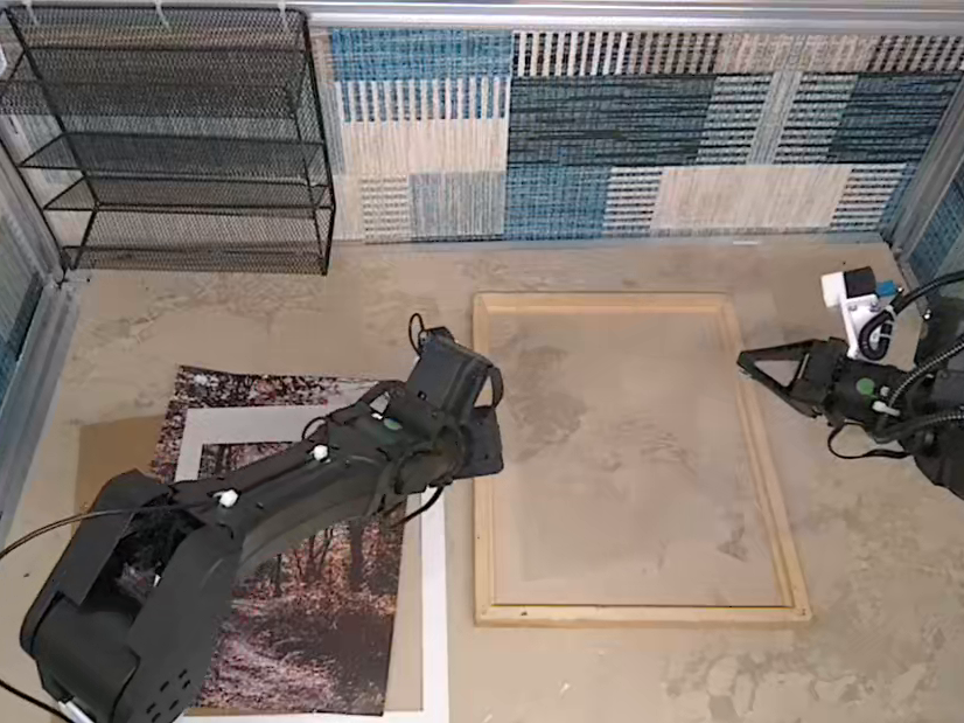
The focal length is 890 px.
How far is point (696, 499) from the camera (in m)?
0.99
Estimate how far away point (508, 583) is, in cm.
92.2
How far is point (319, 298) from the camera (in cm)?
118.0
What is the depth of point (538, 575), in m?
0.94
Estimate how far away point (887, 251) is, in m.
1.25
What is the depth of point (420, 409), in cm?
73.4
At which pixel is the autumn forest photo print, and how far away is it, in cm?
(327, 646), 88.4 cm
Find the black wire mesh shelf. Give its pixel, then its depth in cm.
(154, 139), 112.7 cm
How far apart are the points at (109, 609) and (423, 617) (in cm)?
45.1
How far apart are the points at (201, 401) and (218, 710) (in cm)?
36.8
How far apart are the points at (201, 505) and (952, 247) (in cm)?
105.5
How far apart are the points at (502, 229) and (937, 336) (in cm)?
63.1
